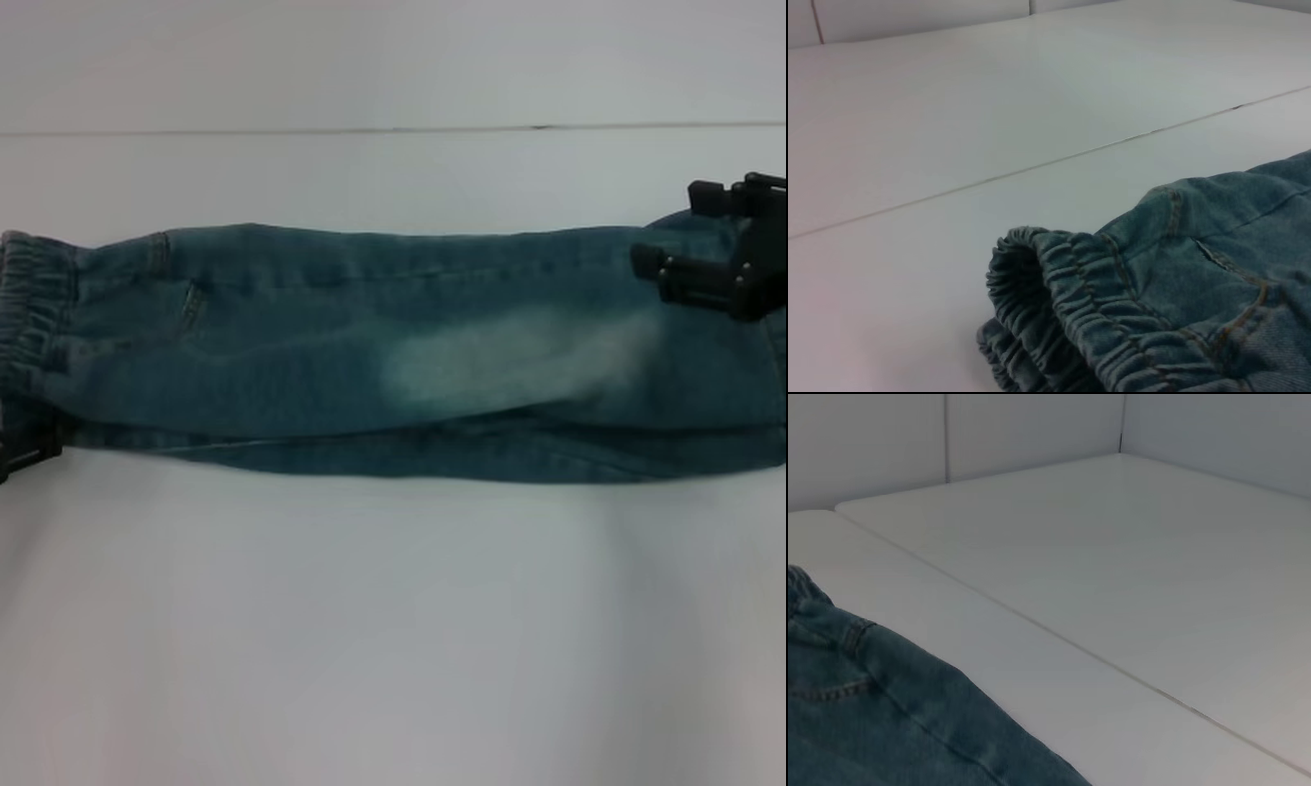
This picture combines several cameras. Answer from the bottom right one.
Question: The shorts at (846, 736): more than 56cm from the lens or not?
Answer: no

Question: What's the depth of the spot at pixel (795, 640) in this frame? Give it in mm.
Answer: 509mm or so.

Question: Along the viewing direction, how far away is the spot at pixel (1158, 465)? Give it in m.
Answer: Roughly 1.19m.

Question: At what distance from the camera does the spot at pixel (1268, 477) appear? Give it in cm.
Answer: 104cm from the camera.

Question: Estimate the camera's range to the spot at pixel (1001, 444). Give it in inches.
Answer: The depth is 41in.

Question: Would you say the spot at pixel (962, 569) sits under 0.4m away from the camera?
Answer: no

